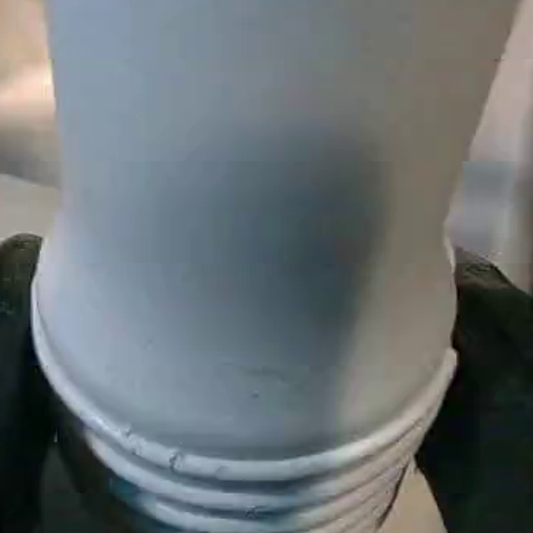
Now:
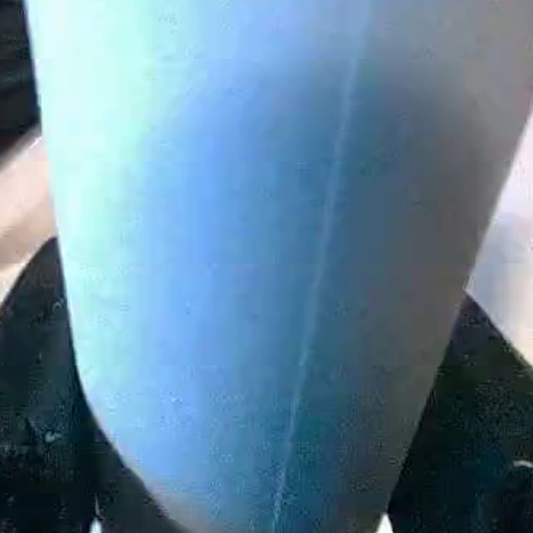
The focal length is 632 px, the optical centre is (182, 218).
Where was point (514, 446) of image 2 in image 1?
on the gripper
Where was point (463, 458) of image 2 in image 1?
on the gripper
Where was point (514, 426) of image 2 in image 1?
on the gripper
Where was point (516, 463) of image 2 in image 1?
on the gripper
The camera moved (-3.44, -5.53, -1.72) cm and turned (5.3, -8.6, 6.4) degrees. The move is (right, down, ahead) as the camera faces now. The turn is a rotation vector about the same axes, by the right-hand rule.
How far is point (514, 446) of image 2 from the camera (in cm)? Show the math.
Match in image 1: it moves with the camera, so can't triangulate
Estimated depth ≈ 6.5 cm
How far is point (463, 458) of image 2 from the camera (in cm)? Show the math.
Match in image 1: it moves with the camera, so can't triangulate
Estimated depth ≈ 7.0 cm
